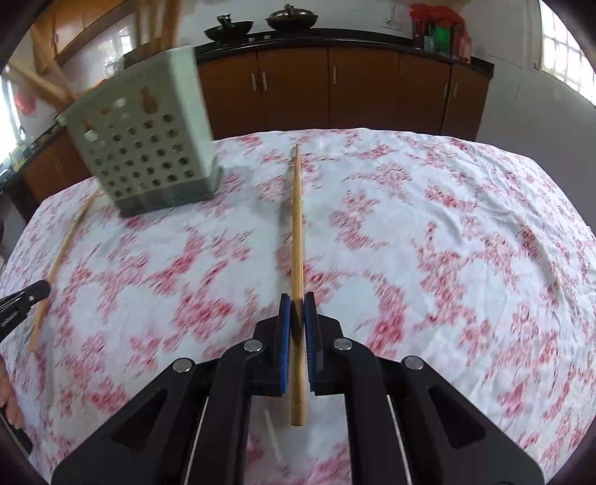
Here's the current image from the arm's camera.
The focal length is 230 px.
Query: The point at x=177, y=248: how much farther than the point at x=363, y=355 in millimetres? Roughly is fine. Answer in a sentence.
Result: My estimate is 98 millimetres.
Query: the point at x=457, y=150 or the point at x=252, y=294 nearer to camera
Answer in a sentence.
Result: The closer one is the point at x=252, y=294.
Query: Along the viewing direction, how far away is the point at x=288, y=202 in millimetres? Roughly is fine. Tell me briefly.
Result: Close to 190 millimetres.
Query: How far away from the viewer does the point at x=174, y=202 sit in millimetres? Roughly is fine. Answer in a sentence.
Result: The camera is 197 millimetres from the point at x=174, y=202.
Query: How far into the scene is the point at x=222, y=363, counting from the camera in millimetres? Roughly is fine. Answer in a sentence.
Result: It's roughly 61 millimetres from the lens.
